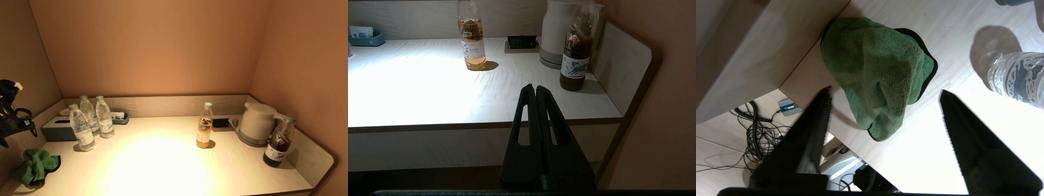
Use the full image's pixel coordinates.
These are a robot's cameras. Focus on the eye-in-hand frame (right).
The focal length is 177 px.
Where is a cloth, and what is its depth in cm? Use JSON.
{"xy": [878, 70], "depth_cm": 17.8}
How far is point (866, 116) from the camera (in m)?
0.25
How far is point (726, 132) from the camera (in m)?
1.25
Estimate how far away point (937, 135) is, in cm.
31.2
